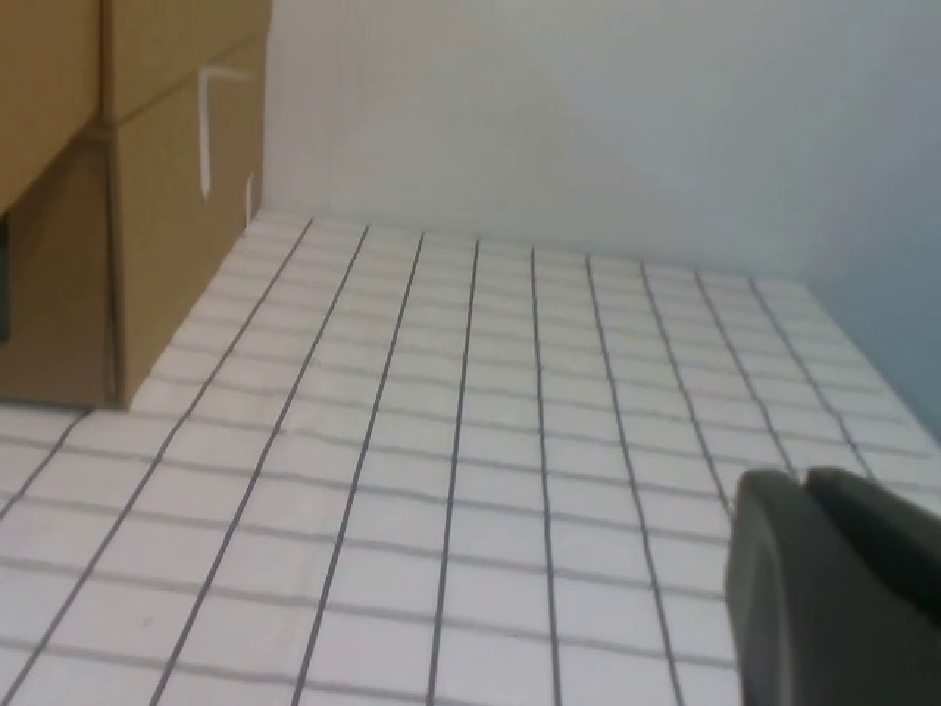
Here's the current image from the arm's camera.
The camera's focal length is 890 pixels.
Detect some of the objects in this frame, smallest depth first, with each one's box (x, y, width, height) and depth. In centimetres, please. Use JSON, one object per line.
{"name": "brown cardboard box", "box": [0, 0, 100, 213], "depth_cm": 33.8}
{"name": "brown cardboard box", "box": [0, 37, 265, 370], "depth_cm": 42.9}
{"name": "brown cardboard box", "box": [103, 0, 169, 124], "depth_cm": 43.4}

